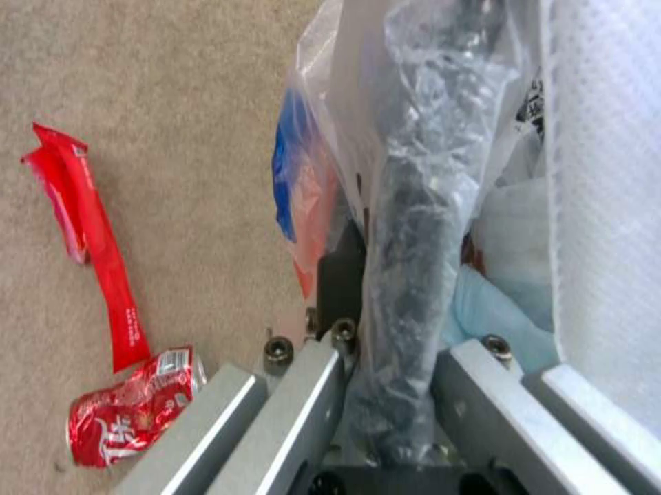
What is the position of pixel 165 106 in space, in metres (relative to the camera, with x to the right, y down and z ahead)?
(-0.227, -0.148, 0.462)

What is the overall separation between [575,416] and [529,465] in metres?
0.016

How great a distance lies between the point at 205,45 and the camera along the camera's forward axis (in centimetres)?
48.7

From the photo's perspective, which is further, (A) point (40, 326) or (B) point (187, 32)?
(B) point (187, 32)

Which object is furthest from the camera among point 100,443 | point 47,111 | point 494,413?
point 47,111

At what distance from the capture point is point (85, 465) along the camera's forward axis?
0.350 meters

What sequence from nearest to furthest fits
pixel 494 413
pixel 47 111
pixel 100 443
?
pixel 494 413 → pixel 100 443 → pixel 47 111

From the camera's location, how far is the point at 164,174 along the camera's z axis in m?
0.450

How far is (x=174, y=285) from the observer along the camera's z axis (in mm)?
433

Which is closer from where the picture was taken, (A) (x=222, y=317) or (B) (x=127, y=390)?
(B) (x=127, y=390)

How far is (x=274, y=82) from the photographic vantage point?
50.2 cm

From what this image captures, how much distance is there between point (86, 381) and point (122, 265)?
4.41 inches

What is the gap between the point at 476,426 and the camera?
0.079 meters

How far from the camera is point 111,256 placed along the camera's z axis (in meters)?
0.388

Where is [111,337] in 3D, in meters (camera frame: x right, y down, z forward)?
(-0.264, 0.080, 0.404)

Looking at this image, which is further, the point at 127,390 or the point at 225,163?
the point at 225,163

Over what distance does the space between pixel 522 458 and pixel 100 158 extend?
20.26 inches

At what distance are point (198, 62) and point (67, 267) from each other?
0.267 m

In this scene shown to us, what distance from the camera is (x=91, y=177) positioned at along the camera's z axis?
39.1cm

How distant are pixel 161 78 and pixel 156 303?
235 millimetres

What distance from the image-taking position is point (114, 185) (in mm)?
435

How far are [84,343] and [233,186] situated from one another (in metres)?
0.230

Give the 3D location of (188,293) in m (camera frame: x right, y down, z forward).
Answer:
(-0.183, 0.043, 0.435)
